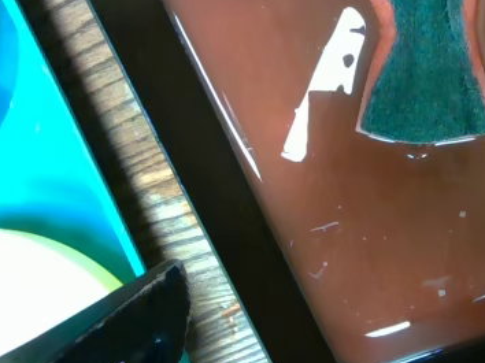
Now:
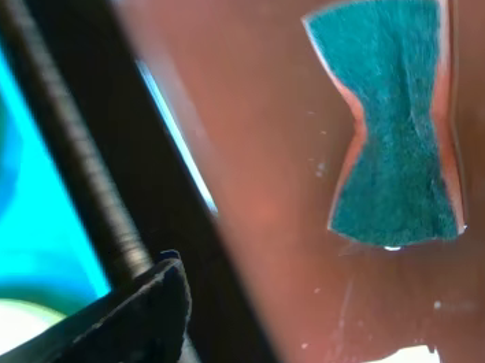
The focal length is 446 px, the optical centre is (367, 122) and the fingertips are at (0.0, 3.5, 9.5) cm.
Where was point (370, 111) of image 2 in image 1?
[404, 2]
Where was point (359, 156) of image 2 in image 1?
[391, 53]
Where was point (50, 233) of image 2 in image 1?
[50, 158]
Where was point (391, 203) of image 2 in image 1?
[428, 95]
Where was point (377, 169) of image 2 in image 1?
[413, 60]
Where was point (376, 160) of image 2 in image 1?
[412, 52]
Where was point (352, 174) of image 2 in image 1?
[385, 69]
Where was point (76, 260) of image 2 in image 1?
[82, 188]
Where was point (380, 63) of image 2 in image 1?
out of view
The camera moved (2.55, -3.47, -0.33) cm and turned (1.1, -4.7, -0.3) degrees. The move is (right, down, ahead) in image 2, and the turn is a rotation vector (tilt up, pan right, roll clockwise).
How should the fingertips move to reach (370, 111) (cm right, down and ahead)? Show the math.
Match in image 1: (404, 2)
Lens distortion: small
Corrected for the turn = (404, 2) rotated by (-1.1, 4.7, 0.3) degrees = (442, 10)
Parallax in y = 10 - 111 = -101 px
Pixels from centre = 10 - 122 = -112 px
Depth = (focal length · move down - pixels from centre · move ahead) / parallax = (446 · (-3.47) - (-112) · (-0.33)) / (-101) = (-1547.62 - 36.96) / (-101) = -1584.58 / (-101) = 15.7 cm
Right of the camera = (x - centre x) · depth / focal length = (370 - 367) · 15.7 / 446 = 0.1 cm
Down from the camera = (y - centre y) · depth / focal length = (111 - 122) · 15.7 / 446 = -0.4 cm
From the fingertips = (right, down, depth) - fingertips = (0.1, -0.4, 15.7) - (0.0, 3.5, 9.5) = (0.1, -3.9, 6.2) cm
If I closed now, would that point be between the fingertips? no
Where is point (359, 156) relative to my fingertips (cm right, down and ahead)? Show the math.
Match in image 1: (391, 53)
Lens distortion: small
Corrected for the turn = (391, 53) rotated by (-1.1, 4.7, 0.3) degrees = (428, 61)
Parallax in y = 61 - 156 = -95 px
Pixels from centre = 61 - 122 = -61 px
Depth = (focal length · move down - pixels from centre · move ahead) / parallax = (446 · (-3.47) - (-61) · (-0.33)) / (-95) = (-1547.62 - 20.13) / (-95) = -1567.75 / (-95) = 16.5 cm
Right of the camera = (x - centre x) · depth / focal length = (359 - 367) · 16.5 / 446 = -0.3 cm
Down from the camera = (y - centre y) · depth / focal length = (156 - 122) · 16.5 / 446 = 1.3 cm
From the fingertips = (right, down, depth) - fingertips = (-0.3, 1.3, 16.5) - (0.0, 3.5, 9.5) = (-0.3, -2.2, 7.0) cm
If I closed now, would that point be between the fingertips? no
